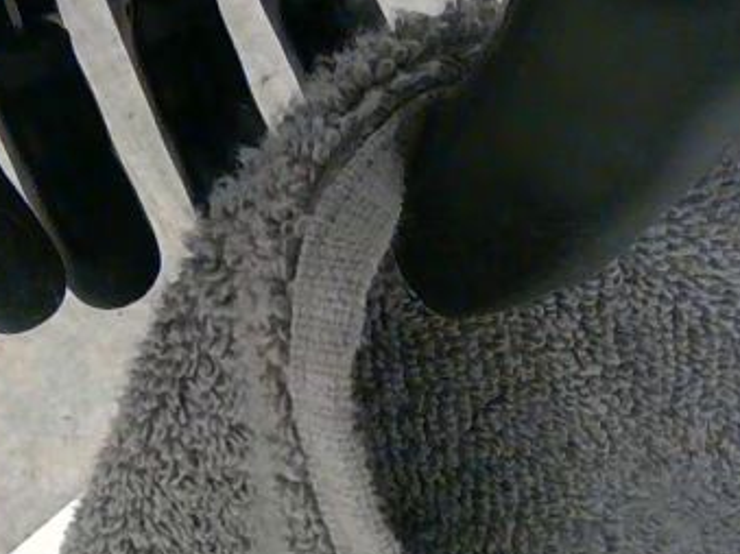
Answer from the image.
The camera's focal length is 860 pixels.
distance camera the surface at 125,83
63.9 centimeters
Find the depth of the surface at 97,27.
62.9 centimeters
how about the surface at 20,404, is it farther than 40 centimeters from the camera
yes
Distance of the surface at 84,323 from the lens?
60.6 centimeters
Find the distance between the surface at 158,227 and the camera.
64.5 centimeters
